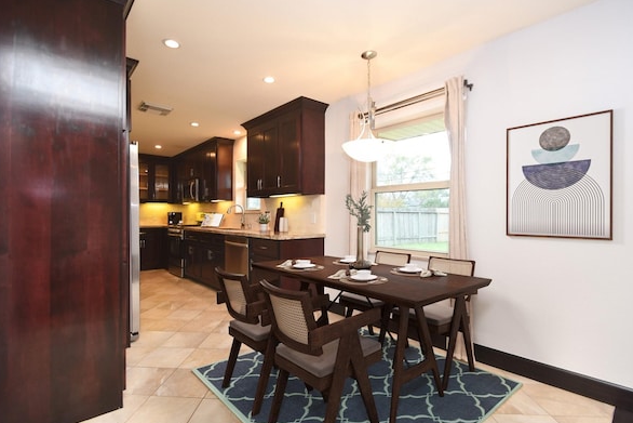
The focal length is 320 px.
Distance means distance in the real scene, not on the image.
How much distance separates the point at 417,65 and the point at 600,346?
2634mm

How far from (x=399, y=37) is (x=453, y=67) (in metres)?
0.68

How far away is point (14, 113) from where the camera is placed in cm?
160

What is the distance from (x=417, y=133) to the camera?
340 cm

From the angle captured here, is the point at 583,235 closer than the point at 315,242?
Yes

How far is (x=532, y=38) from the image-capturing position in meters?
2.48

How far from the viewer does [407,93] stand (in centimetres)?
331

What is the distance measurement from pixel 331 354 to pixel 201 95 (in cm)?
333

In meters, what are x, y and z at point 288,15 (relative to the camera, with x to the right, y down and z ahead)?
(-0.20, -1.41, 2.29)

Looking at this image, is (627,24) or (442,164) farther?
(442,164)

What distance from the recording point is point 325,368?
158 cm

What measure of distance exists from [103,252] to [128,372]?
1.11 m

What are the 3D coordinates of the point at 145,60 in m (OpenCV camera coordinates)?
(-1.59, -1.40, 2.90)

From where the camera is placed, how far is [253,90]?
3656mm

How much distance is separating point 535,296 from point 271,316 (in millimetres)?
2019

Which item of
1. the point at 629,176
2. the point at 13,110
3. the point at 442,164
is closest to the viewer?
the point at 13,110

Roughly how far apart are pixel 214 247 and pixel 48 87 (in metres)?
3.55

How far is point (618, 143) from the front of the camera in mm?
2128

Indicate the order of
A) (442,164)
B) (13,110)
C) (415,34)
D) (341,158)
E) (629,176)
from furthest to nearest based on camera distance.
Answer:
(341,158)
(442,164)
(415,34)
(629,176)
(13,110)

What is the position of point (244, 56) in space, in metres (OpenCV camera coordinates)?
(-0.66, -1.40, 2.87)

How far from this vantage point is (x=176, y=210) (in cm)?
790

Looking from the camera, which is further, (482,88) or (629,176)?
(482,88)

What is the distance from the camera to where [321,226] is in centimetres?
433
